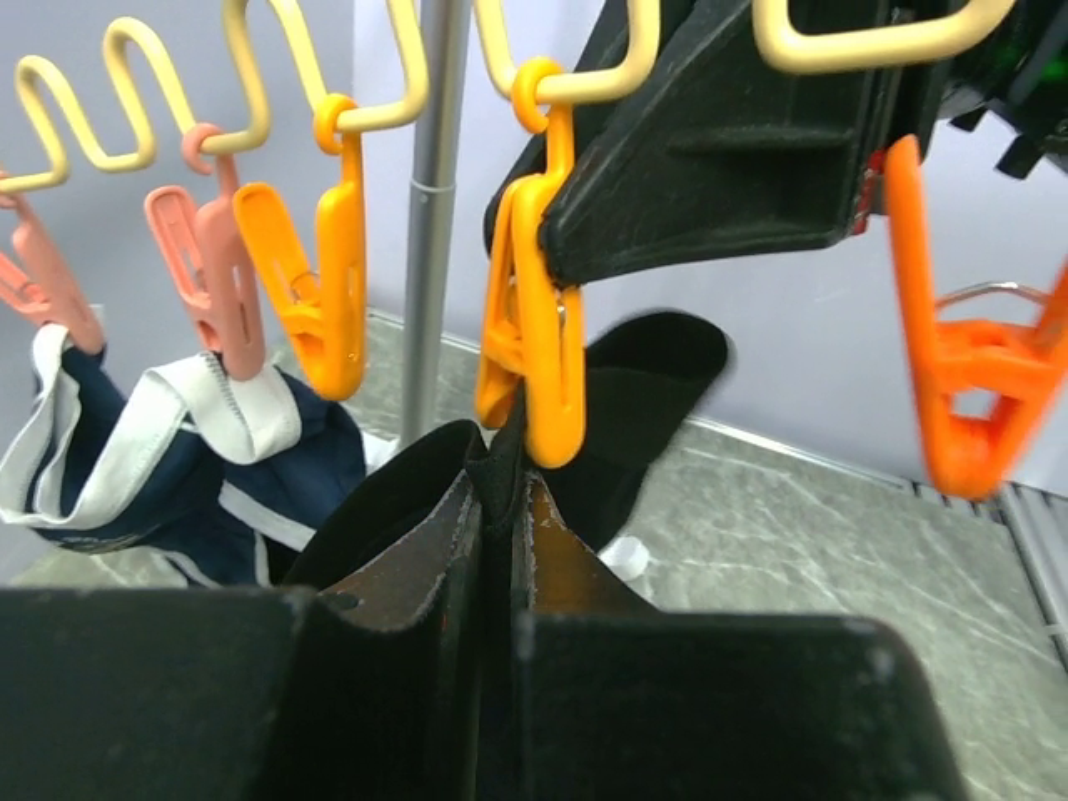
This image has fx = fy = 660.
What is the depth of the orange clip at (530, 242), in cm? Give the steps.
Actual size ≈ 7.5 cm
Edge pixels: (530, 60), (530, 456)
Size in the image = 456 - 60 = 396 px
Distance from the camera = focal length · actual size / size in the image = 660 · 7.5 / 396 = 12.5 cm
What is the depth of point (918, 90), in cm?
14.5
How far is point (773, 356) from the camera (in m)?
0.642
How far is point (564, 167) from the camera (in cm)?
12.1
